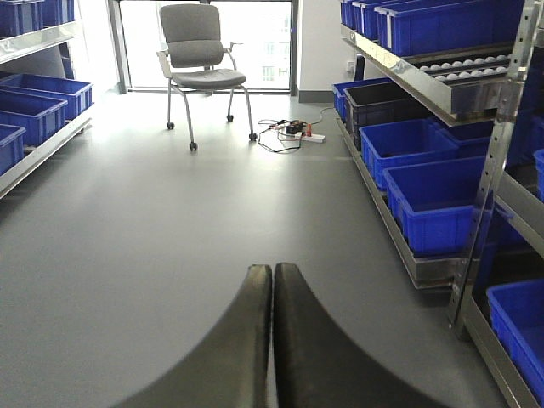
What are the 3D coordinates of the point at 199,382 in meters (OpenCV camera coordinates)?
(-0.011, 0.029, 0.064)

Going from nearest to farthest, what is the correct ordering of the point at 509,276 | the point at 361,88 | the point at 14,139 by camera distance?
the point at 509,276 → the point at 14,139 → the point at 361,88

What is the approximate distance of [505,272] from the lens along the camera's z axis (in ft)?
4.321

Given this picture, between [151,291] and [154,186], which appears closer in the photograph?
[151,291]

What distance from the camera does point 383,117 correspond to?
7.008ft

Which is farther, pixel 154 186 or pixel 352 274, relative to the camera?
pixel 154 186

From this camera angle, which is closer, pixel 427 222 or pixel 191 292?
pixel 427 222

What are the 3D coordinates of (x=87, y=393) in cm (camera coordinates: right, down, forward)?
(-50.3, 56.0, 117.7)

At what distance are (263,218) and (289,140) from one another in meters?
1.123

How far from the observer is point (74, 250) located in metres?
1.812

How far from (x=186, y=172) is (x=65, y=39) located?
1.160 metres

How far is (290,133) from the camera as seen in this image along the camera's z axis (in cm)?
316.8

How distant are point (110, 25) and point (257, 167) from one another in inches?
93.56

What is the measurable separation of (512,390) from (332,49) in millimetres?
3251

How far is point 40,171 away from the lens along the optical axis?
2.574 meters

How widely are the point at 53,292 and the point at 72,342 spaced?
29.5 centimetres

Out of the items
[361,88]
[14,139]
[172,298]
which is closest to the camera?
[172,298]

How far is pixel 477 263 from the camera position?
1.211m

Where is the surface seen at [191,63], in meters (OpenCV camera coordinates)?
(-0.578, -0.958, 3.142)

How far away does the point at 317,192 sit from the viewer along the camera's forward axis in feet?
7.520

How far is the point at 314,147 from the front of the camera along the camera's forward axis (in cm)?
292.0

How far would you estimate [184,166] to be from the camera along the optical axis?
263.6 cm

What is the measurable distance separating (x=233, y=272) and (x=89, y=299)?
0.527 metres
